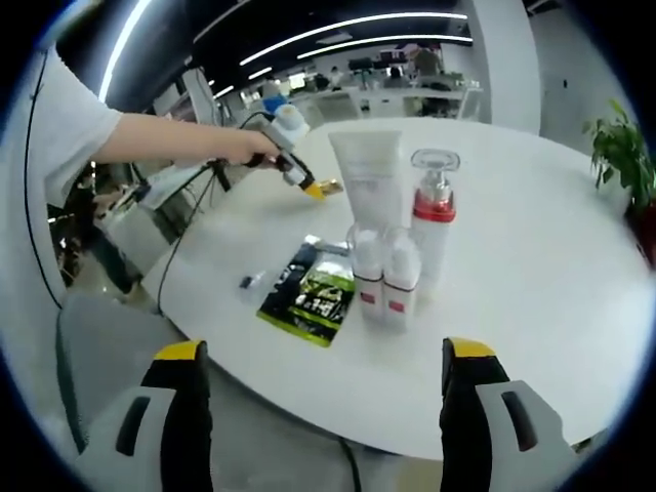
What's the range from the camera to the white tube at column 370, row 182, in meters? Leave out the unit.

0.175

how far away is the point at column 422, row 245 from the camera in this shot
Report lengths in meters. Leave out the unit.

0.179

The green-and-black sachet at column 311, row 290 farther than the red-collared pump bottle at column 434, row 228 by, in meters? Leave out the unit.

0.126

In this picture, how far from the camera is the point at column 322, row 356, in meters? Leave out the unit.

0.221

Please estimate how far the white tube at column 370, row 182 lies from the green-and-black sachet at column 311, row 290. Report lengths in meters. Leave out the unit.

0.169

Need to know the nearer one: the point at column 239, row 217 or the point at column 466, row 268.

point at column 466, row 268

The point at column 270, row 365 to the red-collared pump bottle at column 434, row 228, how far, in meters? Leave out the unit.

0.227

